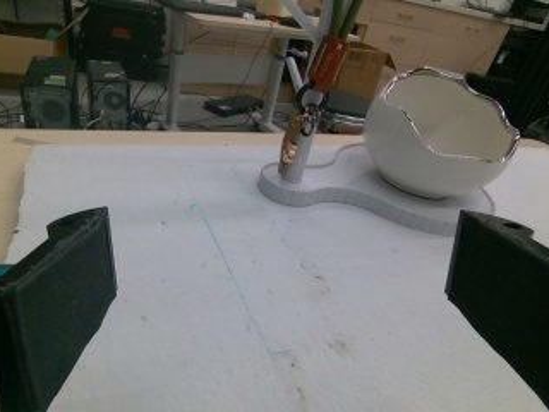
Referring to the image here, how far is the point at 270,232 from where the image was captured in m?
0.292

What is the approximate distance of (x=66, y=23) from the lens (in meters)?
2.248

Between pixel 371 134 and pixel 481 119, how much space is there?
0.120m

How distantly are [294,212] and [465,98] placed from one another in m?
0.223

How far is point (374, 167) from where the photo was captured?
1.353ft

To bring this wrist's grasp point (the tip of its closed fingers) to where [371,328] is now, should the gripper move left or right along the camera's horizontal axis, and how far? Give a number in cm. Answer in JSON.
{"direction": "right", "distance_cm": 5.7}

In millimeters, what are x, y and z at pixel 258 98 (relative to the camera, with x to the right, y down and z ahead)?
(-110, -696, 2409)

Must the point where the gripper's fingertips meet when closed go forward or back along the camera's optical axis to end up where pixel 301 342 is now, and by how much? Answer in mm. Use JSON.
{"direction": "forward", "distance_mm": 97}

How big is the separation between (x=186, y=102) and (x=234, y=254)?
90.12 inches

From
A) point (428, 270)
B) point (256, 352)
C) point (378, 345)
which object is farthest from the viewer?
point (428, 270)

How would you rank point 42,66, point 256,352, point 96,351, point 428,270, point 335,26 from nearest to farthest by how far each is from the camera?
point 96,351 → point 256,352 → point 335,26 → point 428,270 → point 42,66

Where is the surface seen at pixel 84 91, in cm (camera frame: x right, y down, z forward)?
(-84.5, -50.9, 158.1)

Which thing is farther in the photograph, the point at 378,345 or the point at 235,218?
the point at 235,218

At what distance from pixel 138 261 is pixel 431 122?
1.122 feet

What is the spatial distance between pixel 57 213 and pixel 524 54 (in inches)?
174.11

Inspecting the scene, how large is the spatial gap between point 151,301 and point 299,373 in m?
0.091

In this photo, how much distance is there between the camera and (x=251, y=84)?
2.032 meters

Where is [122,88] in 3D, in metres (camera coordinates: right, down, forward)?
(-0.625, -0.484, 1.474)

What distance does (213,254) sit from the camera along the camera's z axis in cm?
25.5

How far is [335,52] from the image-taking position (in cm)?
27.1

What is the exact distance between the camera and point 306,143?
0.323 metres

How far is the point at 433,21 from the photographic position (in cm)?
305.7

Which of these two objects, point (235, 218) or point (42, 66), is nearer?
point (235, 218)

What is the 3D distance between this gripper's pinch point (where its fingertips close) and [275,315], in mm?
125

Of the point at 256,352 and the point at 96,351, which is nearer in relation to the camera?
the point at 96,351

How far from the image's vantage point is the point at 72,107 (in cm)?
130.3

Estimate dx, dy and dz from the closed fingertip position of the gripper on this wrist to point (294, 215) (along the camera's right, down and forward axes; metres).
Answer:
(0.015, 0.002, 0.207)
